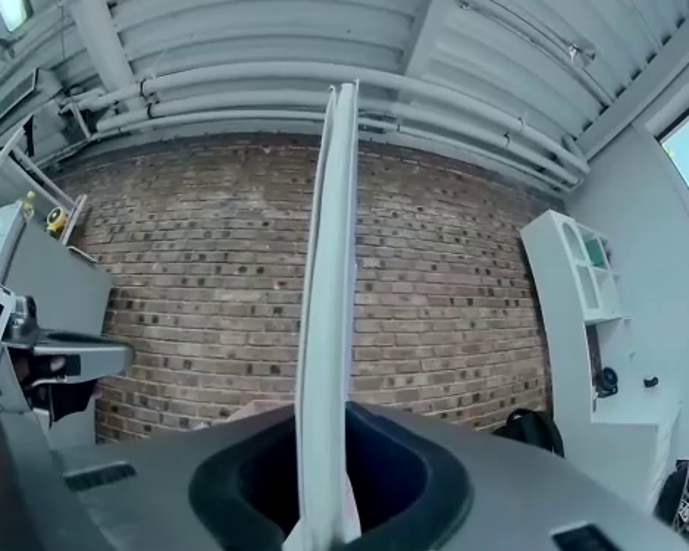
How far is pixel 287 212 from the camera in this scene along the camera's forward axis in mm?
1055

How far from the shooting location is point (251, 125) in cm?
124.9

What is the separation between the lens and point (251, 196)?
3.477 feet

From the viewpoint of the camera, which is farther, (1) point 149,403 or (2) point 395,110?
(2) point 395,110

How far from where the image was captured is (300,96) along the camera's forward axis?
3.430 ft

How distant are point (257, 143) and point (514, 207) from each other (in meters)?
1.851

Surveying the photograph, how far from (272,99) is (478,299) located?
1.552m

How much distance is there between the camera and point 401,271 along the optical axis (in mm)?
1041

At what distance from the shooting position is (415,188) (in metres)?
1.273

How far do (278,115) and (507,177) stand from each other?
181.5 centimetres

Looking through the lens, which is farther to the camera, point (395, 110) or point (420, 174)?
point (420, 174)

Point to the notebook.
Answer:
[331, 313]

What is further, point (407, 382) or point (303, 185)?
point (303, 185)

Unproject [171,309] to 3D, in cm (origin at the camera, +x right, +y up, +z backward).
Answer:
(-73.9, -13.4, -79.1)

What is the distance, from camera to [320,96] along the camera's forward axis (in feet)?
3.479

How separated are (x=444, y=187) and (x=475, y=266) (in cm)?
56.1

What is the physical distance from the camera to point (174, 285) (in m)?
0.828

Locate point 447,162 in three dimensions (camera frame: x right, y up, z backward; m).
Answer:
(0.744, 0.827, -1.457)
